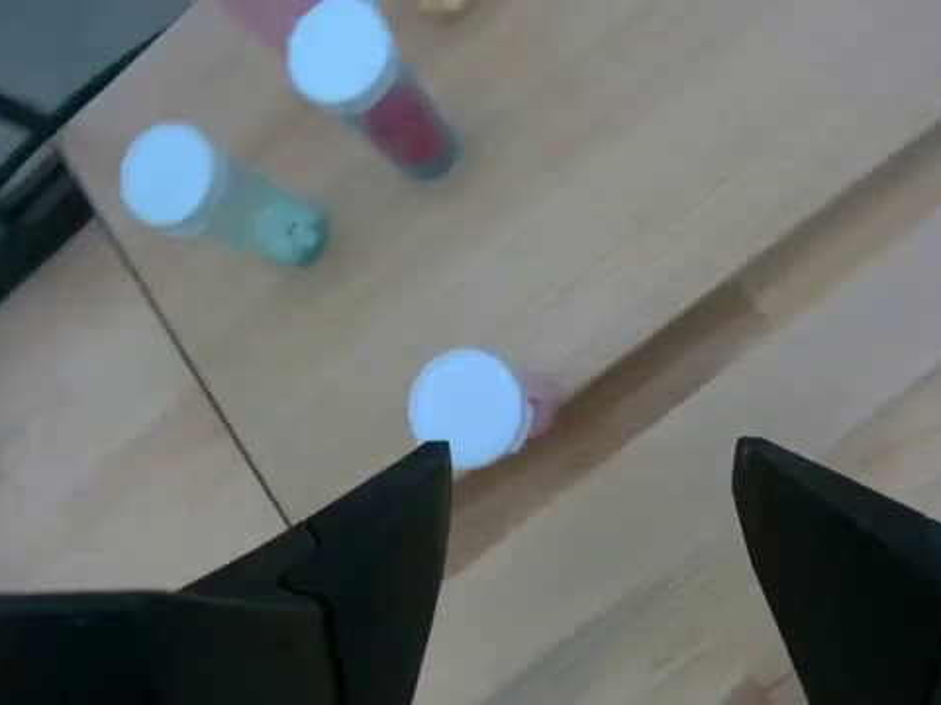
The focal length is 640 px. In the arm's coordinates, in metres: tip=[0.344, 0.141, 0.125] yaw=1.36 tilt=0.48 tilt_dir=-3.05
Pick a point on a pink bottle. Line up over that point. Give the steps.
Pink bottle: at (473, 410)
Going straight down, the gripper lands at: (616, 444)
Gap right in the image: about -0.027 m
Gap up in the image: about 0.011 m
Image right, in the arm's axes = (cos(yaw), sin(yaw)) = (cos(1.36), sin(1.36)) = (0.209, 0.978)
Image up, in the arm's axes = (-sin(yaw), cos(yaw)) = (-0.978, 0.209)
Move = gap right * image right + gap up * image up = -0.027 * (0.209, 0.978) + 0.011 * (-0.978, 0.209) = (-0.016, -0.024) m
Target = tip + move = (0.344, 0.141) + (-0.016, -0.024) = (0.328, 0.117) m
Length of the move = sqrt((-0.016)^2 + (-0.024)^2) = 0.029 m
Lined up before the move (within 0.02 m)? 0.029 >= 0.02, so no
